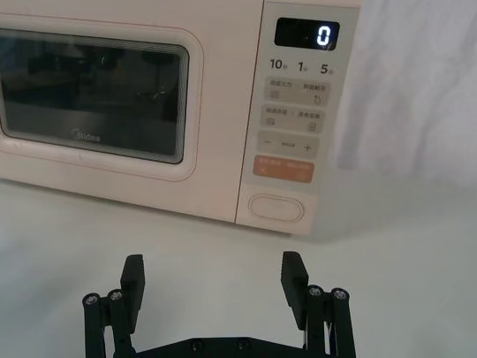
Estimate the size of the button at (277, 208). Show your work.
True span ≈ 5.8 cm
Opposite edges: (248, 204), (303, 212)
Span in pixels = sqrt((303 - 248)^2 + (212 - 204)^2) = 56 px
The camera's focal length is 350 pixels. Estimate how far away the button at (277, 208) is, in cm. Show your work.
Depth = focal length * true span / span in pixels = 350 * 5.8 / 56 = 36.2 cm
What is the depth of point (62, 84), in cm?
37.8
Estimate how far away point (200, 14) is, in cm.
31.7
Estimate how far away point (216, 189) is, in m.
0.38
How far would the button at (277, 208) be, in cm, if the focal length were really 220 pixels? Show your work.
Depth = focal length * true span / span in pixels = 220 * 5.8 / 56 = 22.8 cm
